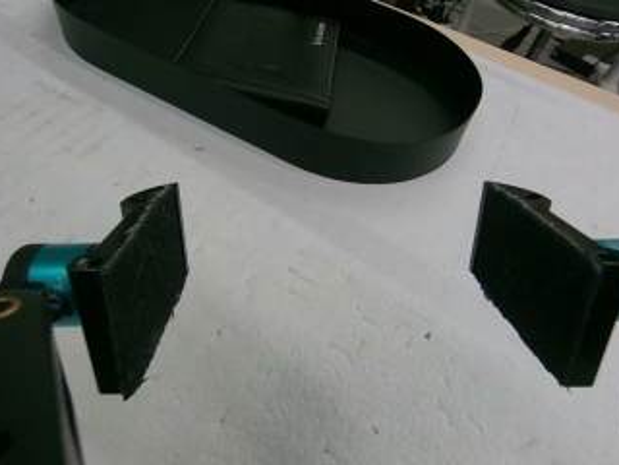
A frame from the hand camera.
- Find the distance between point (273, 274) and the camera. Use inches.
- Estimated at 7 inches.
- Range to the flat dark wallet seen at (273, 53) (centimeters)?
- Its depth is about 27 centimeters.
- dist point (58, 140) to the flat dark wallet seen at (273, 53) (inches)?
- 5 inches or so.
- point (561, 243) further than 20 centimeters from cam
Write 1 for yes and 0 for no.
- 0
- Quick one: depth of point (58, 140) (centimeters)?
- 21 centimeters.
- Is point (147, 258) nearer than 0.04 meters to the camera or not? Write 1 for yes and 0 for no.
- 0
